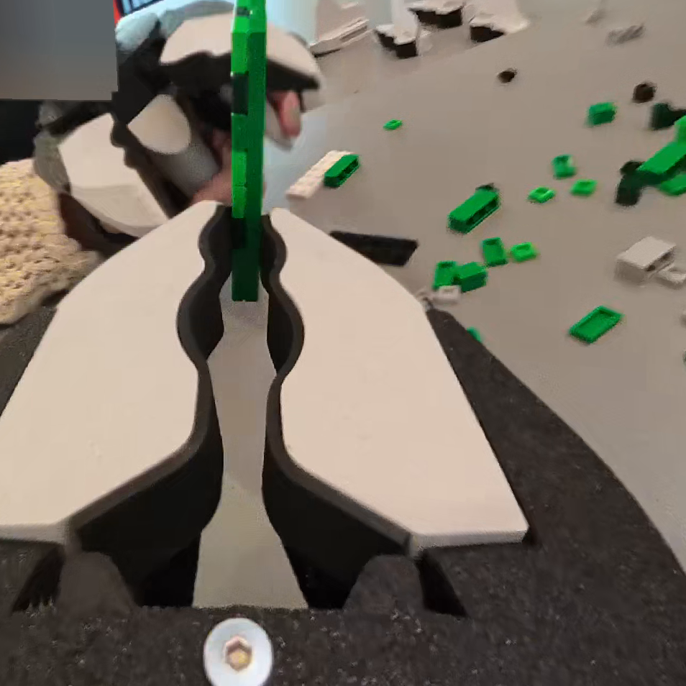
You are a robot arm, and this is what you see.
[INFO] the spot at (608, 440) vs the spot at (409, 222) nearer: The spot at (608, 440)
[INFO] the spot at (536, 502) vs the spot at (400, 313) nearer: The spot at (536, 502)
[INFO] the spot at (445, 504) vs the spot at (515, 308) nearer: The spot at (445, 504)
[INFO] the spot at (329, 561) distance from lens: 78 millimetres
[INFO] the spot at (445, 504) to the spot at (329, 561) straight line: 17 millimetres
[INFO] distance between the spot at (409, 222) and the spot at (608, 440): 141 millimetres
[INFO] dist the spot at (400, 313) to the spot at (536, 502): 35 millimetres
